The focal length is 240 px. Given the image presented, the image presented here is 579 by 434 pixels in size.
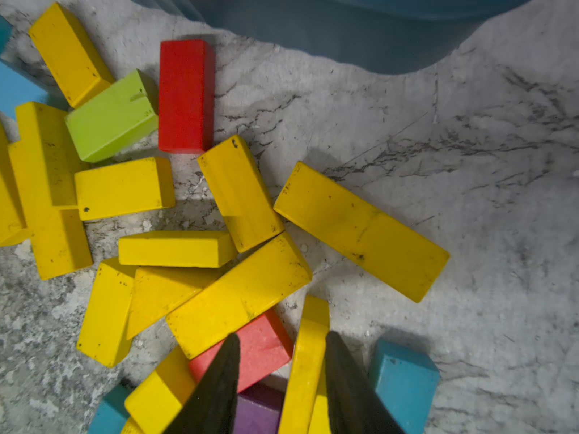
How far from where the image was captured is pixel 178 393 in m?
0.142

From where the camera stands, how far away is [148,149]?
0.164 meters

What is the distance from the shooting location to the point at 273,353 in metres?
0.143

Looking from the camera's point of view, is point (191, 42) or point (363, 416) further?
point (191, 42)

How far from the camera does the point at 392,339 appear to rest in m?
0.149

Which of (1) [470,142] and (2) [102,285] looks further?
(2) [102,285]

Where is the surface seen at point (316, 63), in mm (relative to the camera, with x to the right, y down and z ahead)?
(16, -86, 145)

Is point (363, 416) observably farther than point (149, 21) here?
No

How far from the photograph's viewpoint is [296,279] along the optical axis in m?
0.140

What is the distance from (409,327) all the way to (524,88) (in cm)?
13.7

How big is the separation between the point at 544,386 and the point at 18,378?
35.8 centimetres

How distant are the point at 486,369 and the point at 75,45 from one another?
311mm

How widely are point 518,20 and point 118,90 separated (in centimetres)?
23.0

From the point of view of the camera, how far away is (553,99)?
130 millimetres

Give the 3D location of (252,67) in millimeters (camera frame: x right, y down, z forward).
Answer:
(-23, -88, 150)

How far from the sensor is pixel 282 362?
14.3 centimetres

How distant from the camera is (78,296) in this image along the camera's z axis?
17.9 cm
